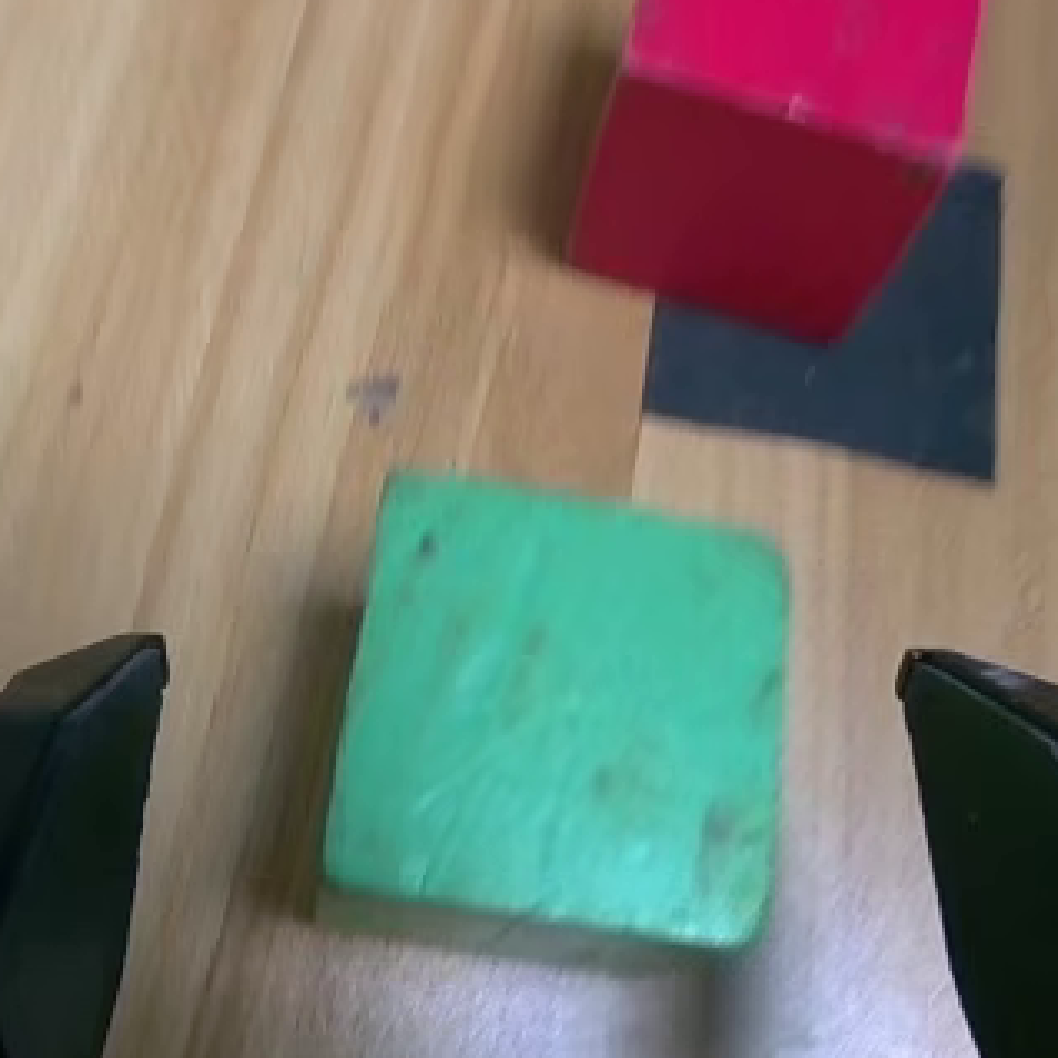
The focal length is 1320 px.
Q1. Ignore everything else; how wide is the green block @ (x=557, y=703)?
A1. 4 cm

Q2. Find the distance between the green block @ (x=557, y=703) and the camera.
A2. 13 cm

